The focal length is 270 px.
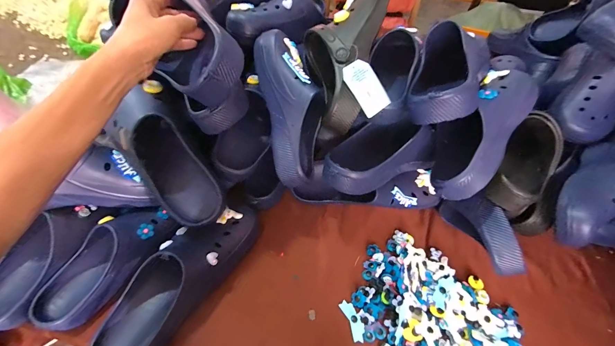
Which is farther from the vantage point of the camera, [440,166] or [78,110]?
[440,166]

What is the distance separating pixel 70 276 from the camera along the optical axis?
456 mm

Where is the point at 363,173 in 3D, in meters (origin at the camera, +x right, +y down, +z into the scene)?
(0.089, 0.001, 0.439)

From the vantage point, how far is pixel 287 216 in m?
0.544

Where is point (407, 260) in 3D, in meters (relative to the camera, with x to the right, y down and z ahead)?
(0.182, 0.159, 0.500)

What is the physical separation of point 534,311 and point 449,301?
0.167 metres

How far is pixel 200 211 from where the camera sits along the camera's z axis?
45.2 cm

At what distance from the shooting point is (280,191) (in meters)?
0.555

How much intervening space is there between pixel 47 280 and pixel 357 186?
515mm

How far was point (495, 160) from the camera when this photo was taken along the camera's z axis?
15.47 inches

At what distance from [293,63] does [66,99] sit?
30.1 centimetres

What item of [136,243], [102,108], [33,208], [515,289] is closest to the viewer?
[33,208]

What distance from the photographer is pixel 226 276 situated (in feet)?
1.571

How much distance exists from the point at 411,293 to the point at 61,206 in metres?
0.584

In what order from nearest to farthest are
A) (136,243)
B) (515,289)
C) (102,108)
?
(102,108) → (136,243) → (515,289)

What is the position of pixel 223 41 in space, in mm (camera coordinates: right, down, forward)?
(-102, -159, 331)

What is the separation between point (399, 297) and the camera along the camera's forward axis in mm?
457

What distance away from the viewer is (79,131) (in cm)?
26.1

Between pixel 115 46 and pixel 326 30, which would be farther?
pixel 326 30

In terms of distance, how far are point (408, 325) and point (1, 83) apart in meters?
0.923

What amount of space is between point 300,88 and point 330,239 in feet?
0.955

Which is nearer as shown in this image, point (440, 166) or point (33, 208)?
point (33, 208)

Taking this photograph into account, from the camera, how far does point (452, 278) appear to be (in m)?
0.476
